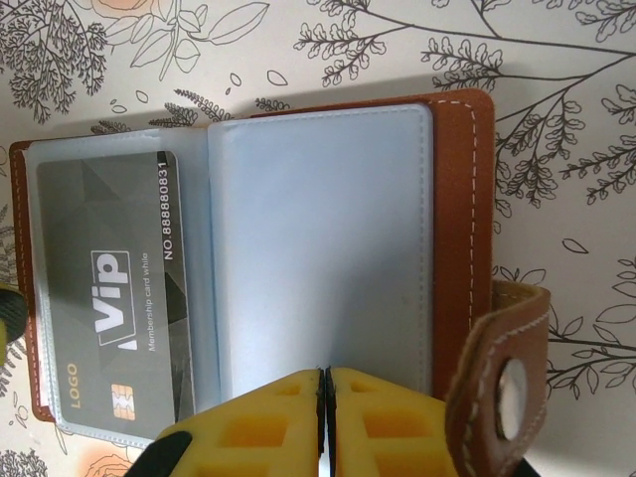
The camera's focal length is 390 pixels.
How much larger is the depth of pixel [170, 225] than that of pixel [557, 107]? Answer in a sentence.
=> The extra depth of pixel [170, 225] over pixel [557, 107] is 2.0 cm.
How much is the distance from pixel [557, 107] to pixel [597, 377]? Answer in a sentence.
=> The distance separating pixel [557, 107] and pixel [597, 377] is roughly 6.3 cm.
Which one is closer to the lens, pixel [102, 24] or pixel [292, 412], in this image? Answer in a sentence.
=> Checking pixel [102, 24] against pixel [292, 412], the one with less depth is pixel [292, 412].
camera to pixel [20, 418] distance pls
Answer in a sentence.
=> The camera's distance to pixel [20, 418] comes out to 16.0 cm.
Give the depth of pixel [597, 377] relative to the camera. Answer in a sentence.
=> From the viewpoint of this photo, pixel [597, 377] is 9.0 cm away.
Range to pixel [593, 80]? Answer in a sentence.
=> Looking through the camera, pixel [593, 80] is about 8.4 cm away.
